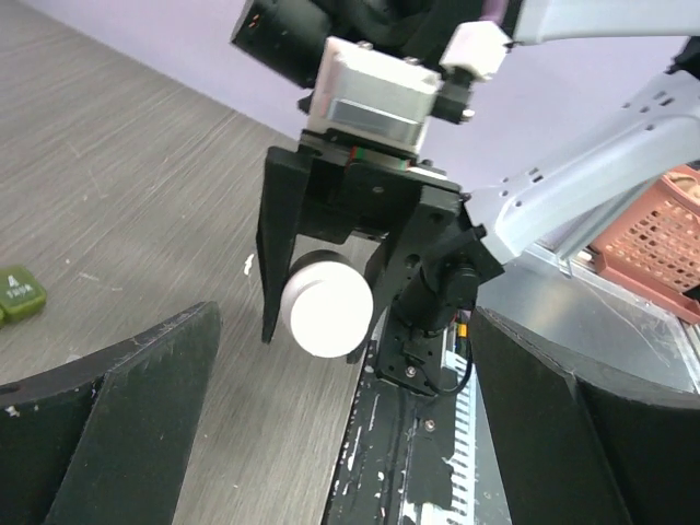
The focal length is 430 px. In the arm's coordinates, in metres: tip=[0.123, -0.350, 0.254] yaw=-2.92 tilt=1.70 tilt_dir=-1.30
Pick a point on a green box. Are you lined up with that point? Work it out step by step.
Green box: at (23, 295)
Spot straight below the gripper: (226, 519)
Offset right in the picture ~ -0.187 m
Offset up in the picture ~ 0.123 m
Picture right, in the arm's axes = (cos(yaw), sin(yaw)) = (cos(-2.92), sin(-2.92)) = (-0.976, -0.220)
Picture up, in the arm's axes = (-sin(yaw), cos(yaw)) = (0.220, -0.976)
Move = offset right * picture right + offset up * picture up = -0.187 * (-0.976, -0.220) + 0.123 * (0.220, -0.976) = (0.210, -0.079) m
Goal = tip + move = (0.123, -0.350) + (0.210, -0.079) = (0.333, -0.429) m
Length of the move = sqrt(0.210**2 + (-0.079)**2) = 0.224 m
Lined up (within 0.02 m)? 0.224 >= 0.02, so no
